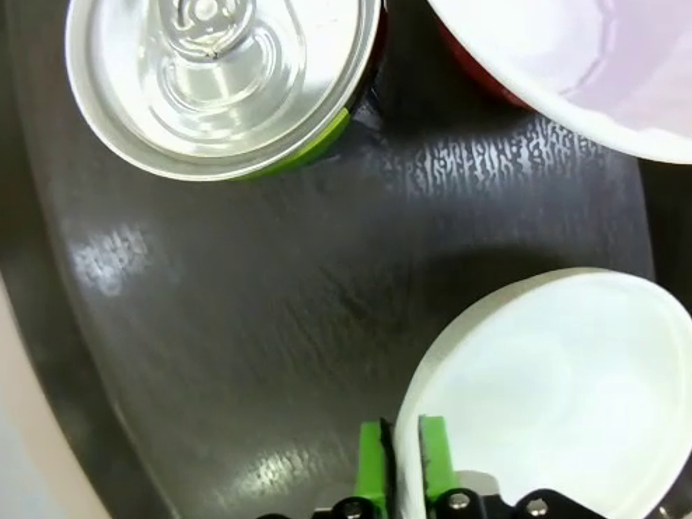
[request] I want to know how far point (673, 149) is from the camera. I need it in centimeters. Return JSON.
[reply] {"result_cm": 6.8}
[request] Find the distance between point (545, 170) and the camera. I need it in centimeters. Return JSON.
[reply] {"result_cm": 17.4}
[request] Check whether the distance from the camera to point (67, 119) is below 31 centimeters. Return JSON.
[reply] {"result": true}
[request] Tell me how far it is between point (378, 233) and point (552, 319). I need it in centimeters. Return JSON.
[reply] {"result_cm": 7.4}
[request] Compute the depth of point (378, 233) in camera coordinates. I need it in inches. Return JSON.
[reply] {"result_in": 7.4}
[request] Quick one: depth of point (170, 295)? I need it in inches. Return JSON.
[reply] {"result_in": 8.2}
